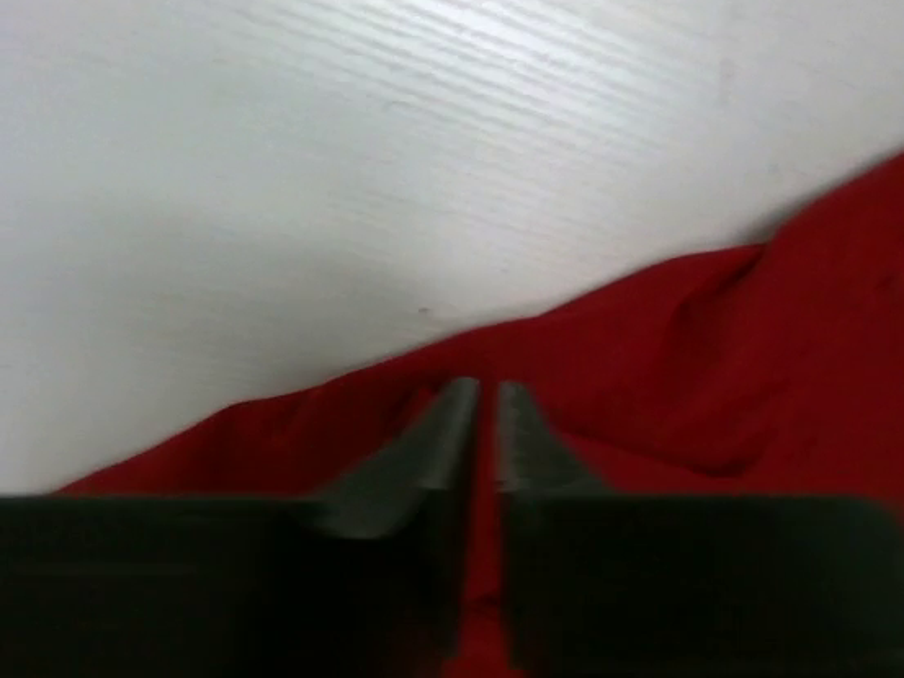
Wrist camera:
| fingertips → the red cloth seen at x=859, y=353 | 141 mm |
